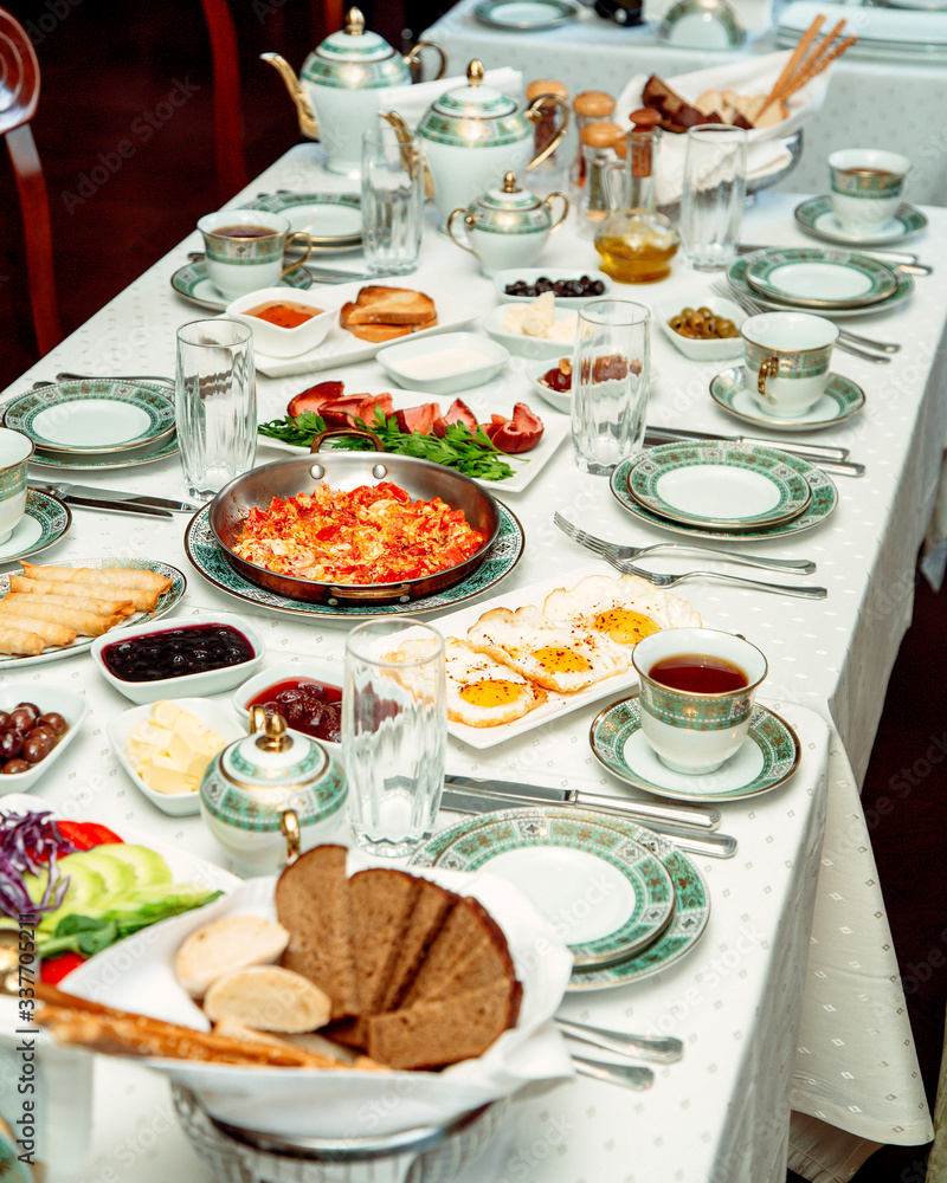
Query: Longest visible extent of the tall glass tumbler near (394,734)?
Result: about 0.14m
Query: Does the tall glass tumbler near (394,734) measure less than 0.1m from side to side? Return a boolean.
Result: true
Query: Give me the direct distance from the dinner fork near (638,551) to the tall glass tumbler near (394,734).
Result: about 0.40m
